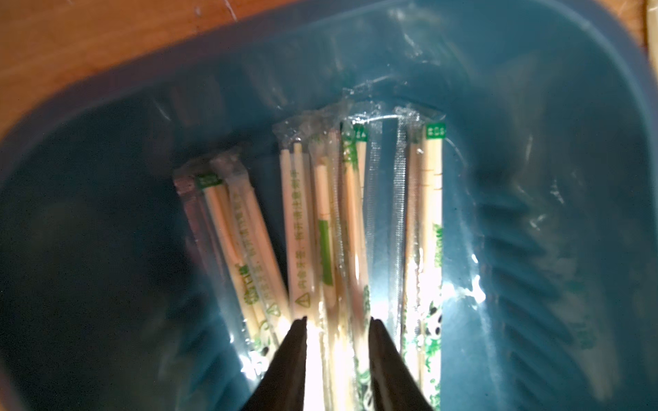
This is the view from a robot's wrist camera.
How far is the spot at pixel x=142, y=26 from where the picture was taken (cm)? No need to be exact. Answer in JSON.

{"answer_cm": 10}

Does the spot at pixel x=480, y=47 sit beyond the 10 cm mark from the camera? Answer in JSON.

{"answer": false}

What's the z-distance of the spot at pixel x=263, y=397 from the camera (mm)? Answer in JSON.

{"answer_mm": 62}

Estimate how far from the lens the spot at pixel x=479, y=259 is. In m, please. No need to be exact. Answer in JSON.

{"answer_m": 0.12}

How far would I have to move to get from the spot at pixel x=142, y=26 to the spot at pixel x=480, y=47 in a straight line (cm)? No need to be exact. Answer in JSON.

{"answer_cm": 14}

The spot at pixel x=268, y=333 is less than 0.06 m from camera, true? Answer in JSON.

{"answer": false}

